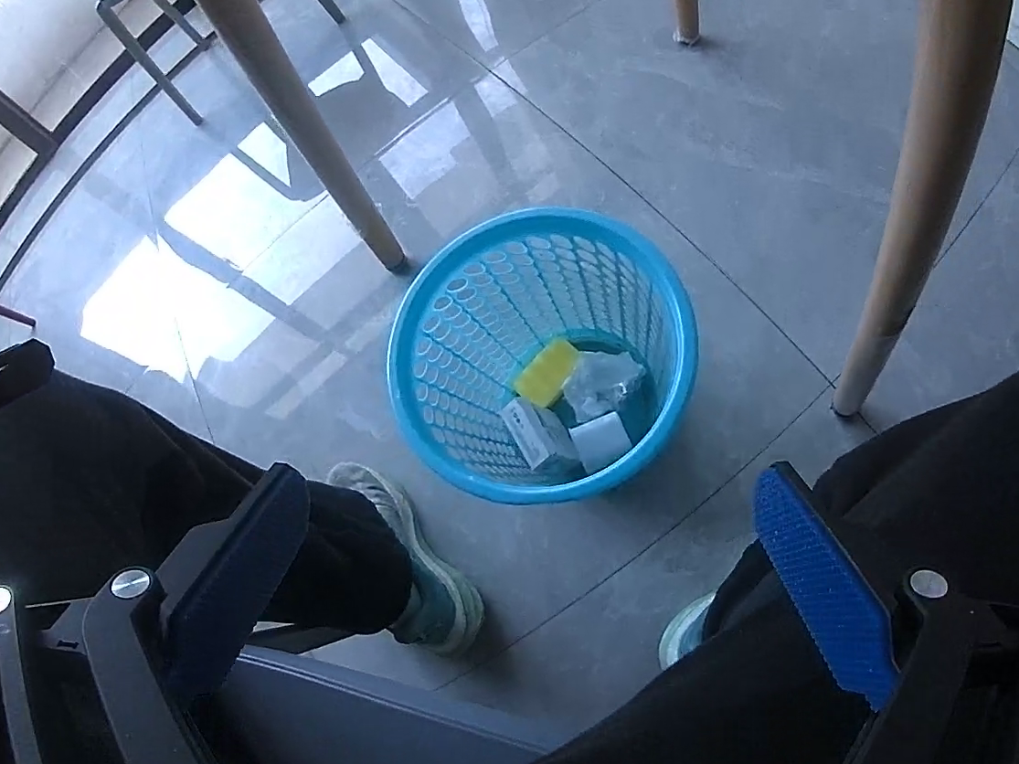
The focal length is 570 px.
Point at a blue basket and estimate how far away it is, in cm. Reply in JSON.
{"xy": [536, 275], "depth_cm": 58.8}
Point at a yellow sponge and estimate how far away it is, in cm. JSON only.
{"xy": [546, 374], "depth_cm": 68.7}
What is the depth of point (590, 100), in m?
0.867
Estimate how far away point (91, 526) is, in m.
0.225
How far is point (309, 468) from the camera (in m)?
0.748
